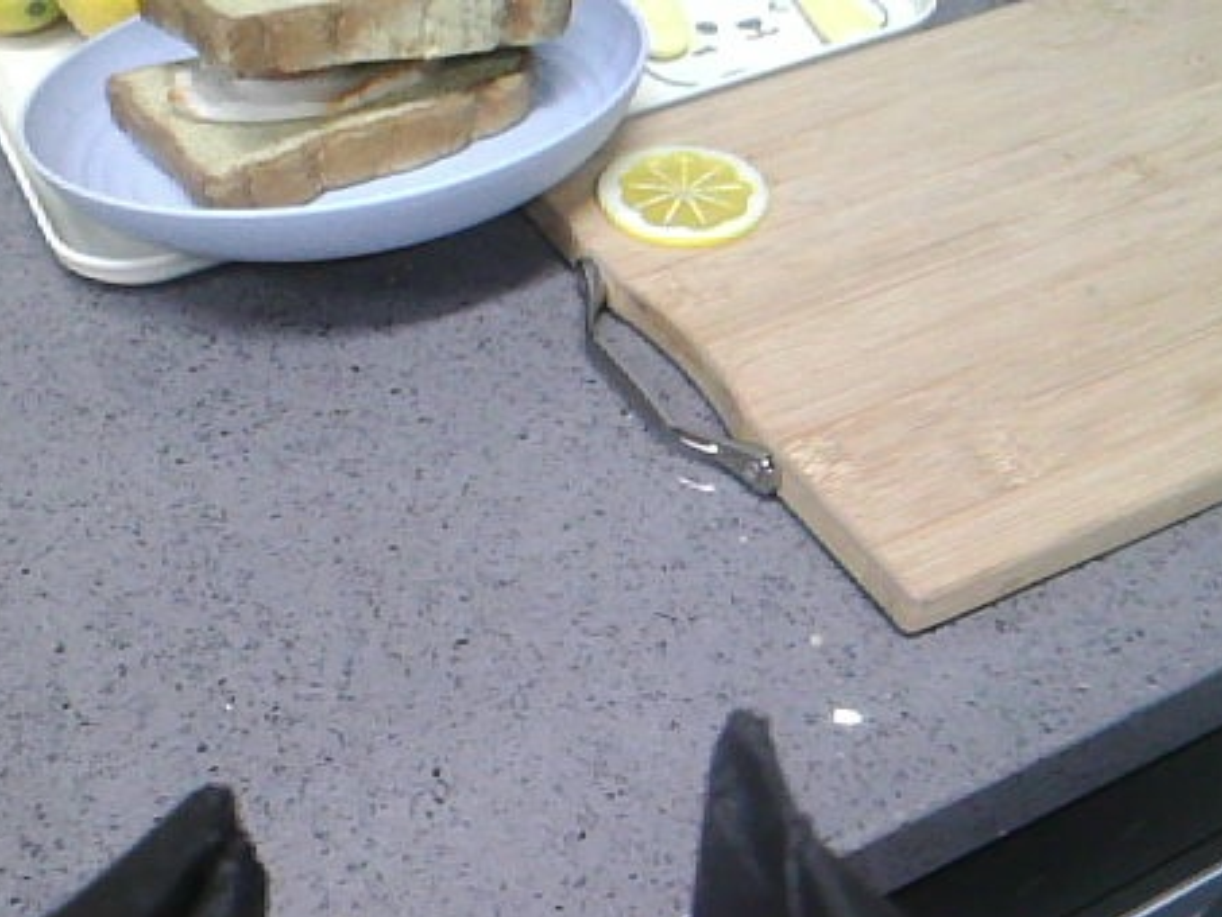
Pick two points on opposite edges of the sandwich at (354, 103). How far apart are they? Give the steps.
Real span ~ 15.3 cm
Edge pixels: (111, 103), (530, 103)
Apparent span = 530 - 111 = 419 px
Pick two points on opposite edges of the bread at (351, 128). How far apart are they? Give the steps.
Real span ~ 13.5 cm
Edge pixels: (135, 138), (512, 122)
Apparent span = sqrt((512 - 135)**2 + (138 - 122)**2) = 377 px
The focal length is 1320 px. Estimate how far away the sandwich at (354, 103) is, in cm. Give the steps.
Distance from the camera = focal length * real span / apparent span = 1320 * 15.3 / 419 = 48.2 cm
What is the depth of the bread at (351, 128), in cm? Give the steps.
Distance from the camera = focal length * real span / apparent span = 1320 * 13.5 / 377 = 47.3 cm
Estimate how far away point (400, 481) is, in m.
0.398
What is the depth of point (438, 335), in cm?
44.3
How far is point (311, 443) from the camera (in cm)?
41.0
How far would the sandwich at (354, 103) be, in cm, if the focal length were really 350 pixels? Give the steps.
Distance from the camera = focal length * real span / apparent span = 350 * 15.3 / 419 = 12.8 cm
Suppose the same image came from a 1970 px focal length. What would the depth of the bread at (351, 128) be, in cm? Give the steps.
Distance from the camera = focal length * real span / apparent span = 1970 * 13.5 / 377 = 70.5 cm
